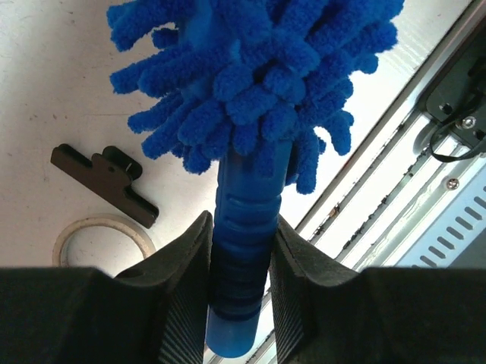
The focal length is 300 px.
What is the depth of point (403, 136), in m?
0.242
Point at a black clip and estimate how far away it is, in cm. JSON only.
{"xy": [102, 182], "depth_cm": 24.3}
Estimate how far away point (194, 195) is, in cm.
25.7
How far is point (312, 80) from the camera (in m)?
0.085
